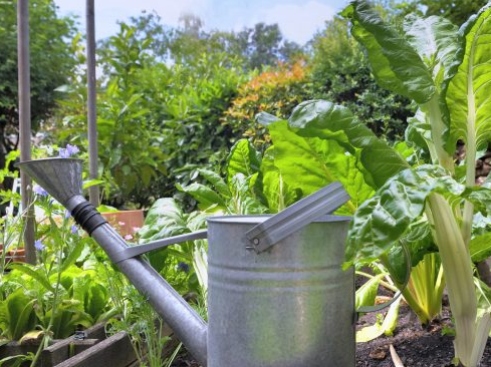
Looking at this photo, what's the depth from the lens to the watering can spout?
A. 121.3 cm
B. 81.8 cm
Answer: A
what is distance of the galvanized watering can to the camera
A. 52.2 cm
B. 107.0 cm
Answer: B
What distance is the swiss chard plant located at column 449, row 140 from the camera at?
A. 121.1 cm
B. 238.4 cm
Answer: A
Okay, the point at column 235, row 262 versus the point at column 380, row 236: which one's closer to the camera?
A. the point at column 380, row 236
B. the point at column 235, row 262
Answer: A
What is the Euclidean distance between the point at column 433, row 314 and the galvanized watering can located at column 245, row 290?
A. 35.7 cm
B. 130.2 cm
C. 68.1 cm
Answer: C
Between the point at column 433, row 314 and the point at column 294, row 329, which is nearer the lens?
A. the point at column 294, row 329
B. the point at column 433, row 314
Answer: A
